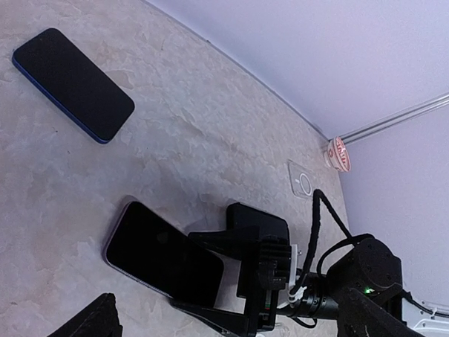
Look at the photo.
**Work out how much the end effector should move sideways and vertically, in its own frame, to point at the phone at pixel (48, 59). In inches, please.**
7.2 left, 4.2 up

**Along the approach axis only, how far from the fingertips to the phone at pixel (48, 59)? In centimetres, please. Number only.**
18.2

